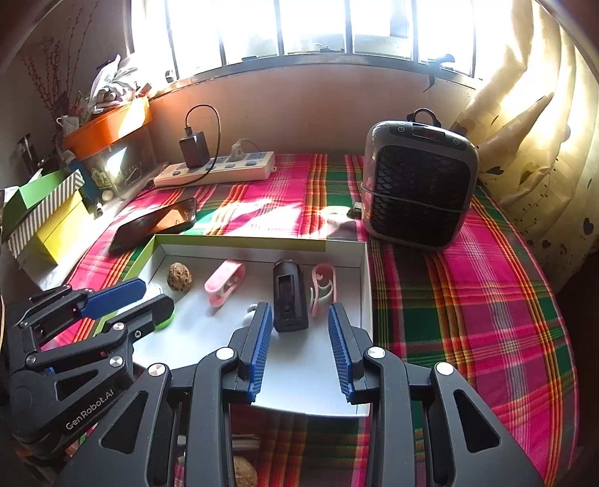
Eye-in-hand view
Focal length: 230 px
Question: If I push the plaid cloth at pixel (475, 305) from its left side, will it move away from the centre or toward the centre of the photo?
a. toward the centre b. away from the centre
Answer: b

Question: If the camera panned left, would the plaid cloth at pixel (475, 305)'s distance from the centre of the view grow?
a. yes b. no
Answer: a

